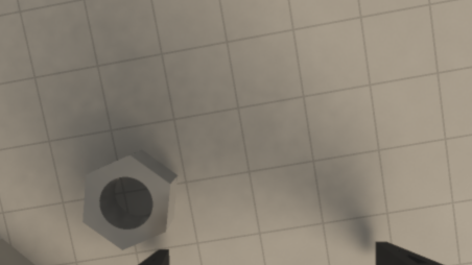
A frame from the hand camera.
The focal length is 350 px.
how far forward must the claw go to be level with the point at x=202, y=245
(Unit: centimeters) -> 0.8 centimeters
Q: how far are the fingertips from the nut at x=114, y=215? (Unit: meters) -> 0.066 meters
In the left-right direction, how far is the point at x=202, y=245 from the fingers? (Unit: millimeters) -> left: 29 millimeters
